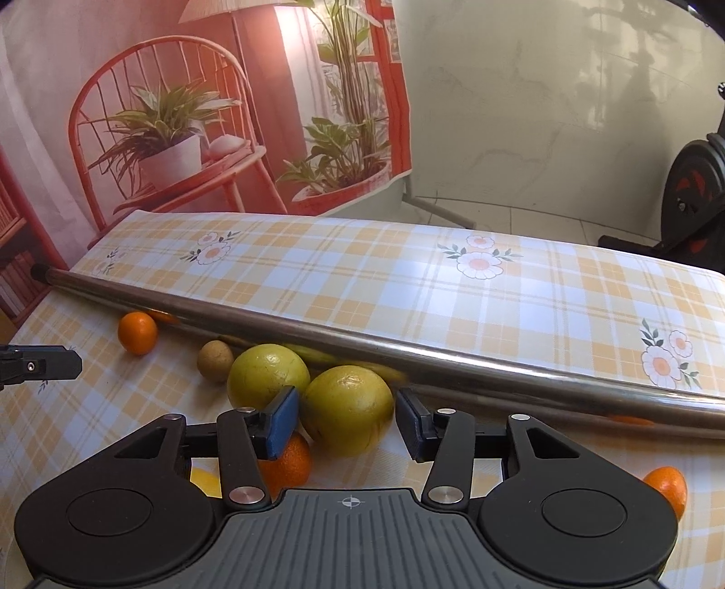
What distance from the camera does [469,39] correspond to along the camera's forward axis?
747 mm

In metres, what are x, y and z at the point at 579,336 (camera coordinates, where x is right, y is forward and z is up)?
(0.160, 0.194, -0.014)

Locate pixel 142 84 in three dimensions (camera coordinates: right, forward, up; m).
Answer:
(-0.402, 0.454, 0.457)

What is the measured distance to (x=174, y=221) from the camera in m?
0.433

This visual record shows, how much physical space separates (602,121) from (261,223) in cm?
116.8

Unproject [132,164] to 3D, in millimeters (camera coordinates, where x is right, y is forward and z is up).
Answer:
(-438, 537, 311)

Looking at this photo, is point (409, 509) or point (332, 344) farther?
point (332, 344)

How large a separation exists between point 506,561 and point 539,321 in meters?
0.206

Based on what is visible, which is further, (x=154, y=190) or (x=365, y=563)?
(x=154, y=190)

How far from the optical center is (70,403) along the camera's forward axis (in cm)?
22.7

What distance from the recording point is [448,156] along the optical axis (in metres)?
1.079

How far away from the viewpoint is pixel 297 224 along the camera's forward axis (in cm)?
35.5

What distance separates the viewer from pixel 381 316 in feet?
0.786

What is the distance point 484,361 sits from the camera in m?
0.166

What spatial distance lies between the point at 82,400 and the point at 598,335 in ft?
1.376

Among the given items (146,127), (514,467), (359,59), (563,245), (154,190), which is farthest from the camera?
(359,59)

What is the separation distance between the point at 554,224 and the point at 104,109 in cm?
138.0

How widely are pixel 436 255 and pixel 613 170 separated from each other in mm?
1144

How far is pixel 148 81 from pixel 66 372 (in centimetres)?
62.9

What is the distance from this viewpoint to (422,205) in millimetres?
1130

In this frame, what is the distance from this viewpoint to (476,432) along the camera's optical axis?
0.085 metres

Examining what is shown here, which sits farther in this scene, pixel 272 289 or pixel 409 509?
pixel 272 289

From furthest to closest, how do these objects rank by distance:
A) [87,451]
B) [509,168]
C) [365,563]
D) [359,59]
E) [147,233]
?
[509,168], [359,59], [147,233], [87,451], [365,563]
